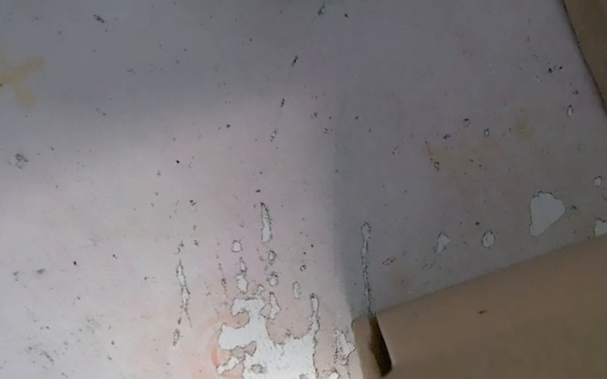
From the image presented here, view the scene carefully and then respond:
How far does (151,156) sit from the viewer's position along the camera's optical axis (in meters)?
0.244

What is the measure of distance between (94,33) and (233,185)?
2.93 inches

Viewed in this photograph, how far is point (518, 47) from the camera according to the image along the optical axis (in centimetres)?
23.1

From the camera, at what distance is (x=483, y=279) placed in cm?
22.2

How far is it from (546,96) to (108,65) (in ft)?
0.625

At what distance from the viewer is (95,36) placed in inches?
9.59

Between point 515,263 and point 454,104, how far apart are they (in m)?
0.079

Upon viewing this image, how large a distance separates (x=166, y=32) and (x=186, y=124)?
1.35 inches

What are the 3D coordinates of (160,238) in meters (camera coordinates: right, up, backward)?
(-0.059, -0.023, -0.245)

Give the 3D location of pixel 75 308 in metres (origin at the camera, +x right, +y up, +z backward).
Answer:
(-0.095, -0.051, -0.249)

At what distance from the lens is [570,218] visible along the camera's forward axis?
0.231 m

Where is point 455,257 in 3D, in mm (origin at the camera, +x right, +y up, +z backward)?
(74, -31, -236)

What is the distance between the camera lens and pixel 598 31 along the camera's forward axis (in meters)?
0.227

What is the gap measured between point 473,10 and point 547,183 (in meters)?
0.083

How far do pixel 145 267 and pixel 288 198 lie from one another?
0.068m

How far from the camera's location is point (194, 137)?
0.243 meters

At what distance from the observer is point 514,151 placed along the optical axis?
233mm

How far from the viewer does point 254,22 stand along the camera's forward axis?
0.784ft
